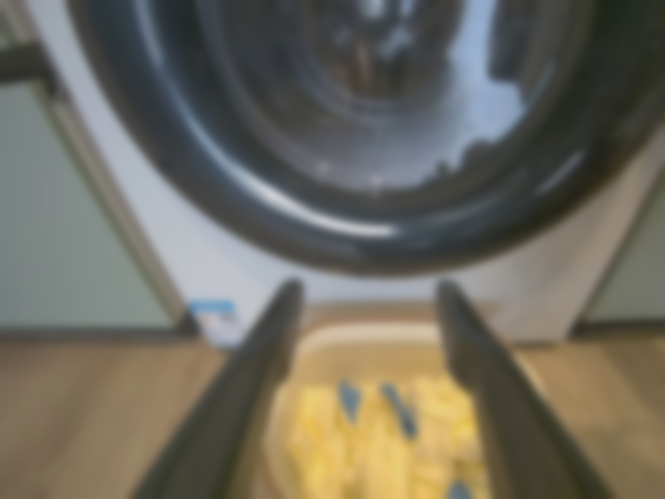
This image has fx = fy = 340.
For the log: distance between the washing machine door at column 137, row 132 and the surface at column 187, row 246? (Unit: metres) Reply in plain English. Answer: A string stretched from the washing machine door at column 137, row 132 to the surface at column 187, row 246 would measure 0.170 metres.
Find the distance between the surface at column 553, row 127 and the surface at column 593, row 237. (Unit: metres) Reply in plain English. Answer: As the crow flies, the surface at column 553, row 127 to the surface at column 593, row 237 is 0.187 metres.
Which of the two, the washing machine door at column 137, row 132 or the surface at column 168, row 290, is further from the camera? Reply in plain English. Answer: Comparing the surface at column 168, row 290 and the washing machine door at column 137, row 132, the more distant object is the surface at column 168, row 290.
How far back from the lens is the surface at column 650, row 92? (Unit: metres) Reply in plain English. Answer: From the viewpoint of this photo, the surface at column 650, row 92 is 0.231 metres away.
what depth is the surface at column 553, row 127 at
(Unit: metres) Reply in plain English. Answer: By my estimate, the surface at column 553, row 127 is 0.277 metres from the camera.
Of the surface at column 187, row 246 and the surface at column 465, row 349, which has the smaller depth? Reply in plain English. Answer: Of the surface at column 465, row 349 and the surface at column 187, row 246, the one nearer the lens is the surface at column 465, row 349.
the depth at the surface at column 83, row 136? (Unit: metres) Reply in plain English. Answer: Measured from the camera, the surface at column 83, row 136 is 0.381 metres away.
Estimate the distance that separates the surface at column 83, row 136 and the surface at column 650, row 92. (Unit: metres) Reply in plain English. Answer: The Euclidean distance from the surface at column 83, row 136 to the surface at column 650, row 92 measures 0.537 metres.
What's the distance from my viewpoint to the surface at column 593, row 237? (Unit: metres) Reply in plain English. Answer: The distance between the camera and the surface at column 593, row 237 comes out to 0.379 metres.
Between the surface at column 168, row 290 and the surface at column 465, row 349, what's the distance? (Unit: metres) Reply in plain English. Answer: The vector from the surface at column 168, row 290 to the surface at column 465, row 349 has a length of 0.547 metres.
